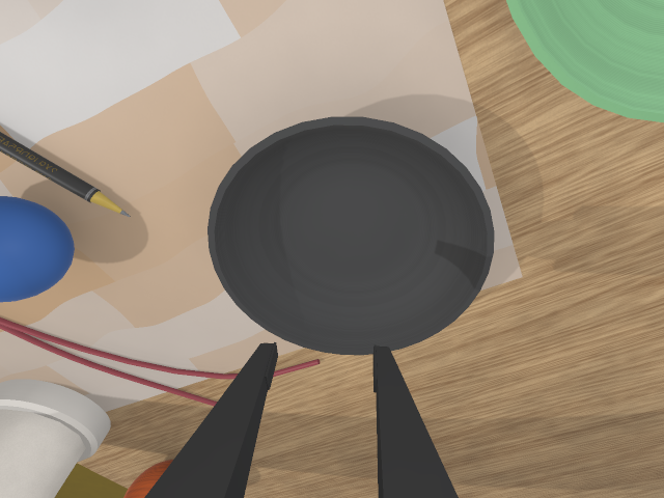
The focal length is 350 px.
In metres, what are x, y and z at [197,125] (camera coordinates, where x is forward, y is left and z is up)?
(0.167, 0.060, 0.056)

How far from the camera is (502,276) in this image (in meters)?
0.20

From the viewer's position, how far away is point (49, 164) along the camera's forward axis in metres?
0.18

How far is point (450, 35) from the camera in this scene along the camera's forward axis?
137 millimetres

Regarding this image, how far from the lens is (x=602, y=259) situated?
0.19 m

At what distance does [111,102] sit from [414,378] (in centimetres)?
24.2

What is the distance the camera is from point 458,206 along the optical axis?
0.16 metres

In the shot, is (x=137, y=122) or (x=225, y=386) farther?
(x=225, y=386)

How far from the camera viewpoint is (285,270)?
0.20 m

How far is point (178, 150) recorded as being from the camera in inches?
6.89

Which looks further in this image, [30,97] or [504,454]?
[504,454]

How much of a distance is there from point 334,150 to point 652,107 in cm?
12.3

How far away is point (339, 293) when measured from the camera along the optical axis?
0.21m

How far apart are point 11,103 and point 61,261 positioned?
7.3 cm

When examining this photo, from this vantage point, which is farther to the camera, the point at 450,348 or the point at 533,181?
the point at 450,348

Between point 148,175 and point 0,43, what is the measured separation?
71 mm

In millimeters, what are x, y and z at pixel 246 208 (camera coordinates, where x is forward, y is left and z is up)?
(170, 39, 19)
